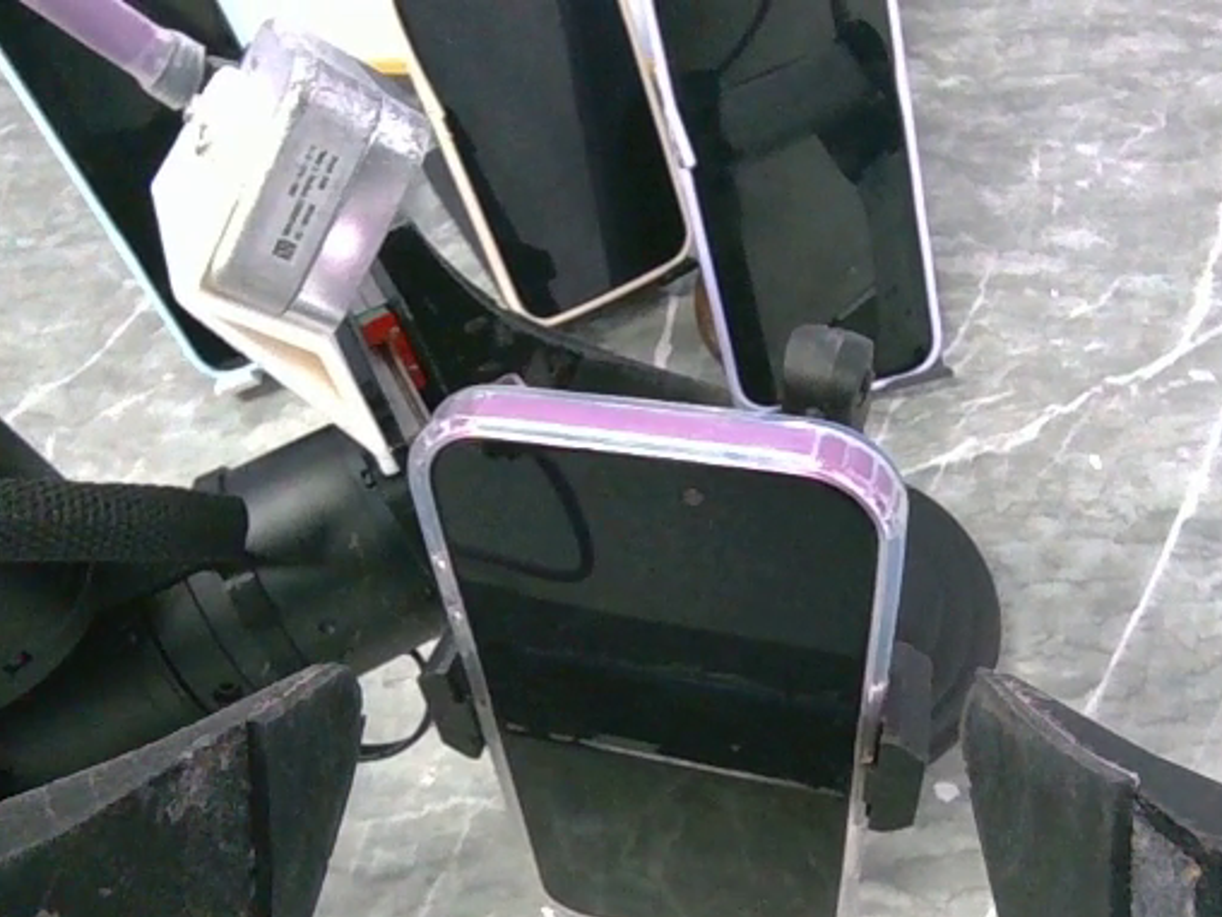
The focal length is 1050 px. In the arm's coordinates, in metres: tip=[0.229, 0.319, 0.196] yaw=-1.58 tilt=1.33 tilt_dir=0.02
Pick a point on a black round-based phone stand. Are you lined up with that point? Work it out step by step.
Black round-based phone stand: at (946, 626)
Where the gripper would land if lowered straight down: (717, 823)
Gap right in the image ≈ 0.063 m
Gap up in the image ≈ 0.083 m
Image right, in the arm's axes = (cos(yaw), sin(yaw)) = (cos(-1.58), sin(-1.58)) = (-0.009, -1.000)
Image up, in the arm's axes = (-sin(yaw), cos(yaw)) = (1.000, -0.009)
Move = gap right × image right + gap up × image up = 0.063 × (-0.009, -1.000) + 0.083 × (1.000, -0.009) = (0.082, -0.064) m
New position = tip + move = (0.229, 0.319) + (0.082, -0.064) = (0.311, 0.255) m
Length of the move = √(0.082² + (-0.064)²) = 0.104 m
Lined up (within 0.02 m)? 0.104 ≥ 0.02, so no
